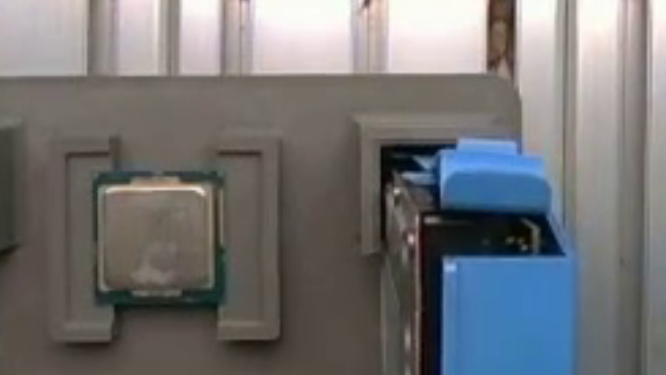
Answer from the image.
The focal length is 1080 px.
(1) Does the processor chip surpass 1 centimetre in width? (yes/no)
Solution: Yes
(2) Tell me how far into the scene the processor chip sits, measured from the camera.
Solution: 30.3 centimetres
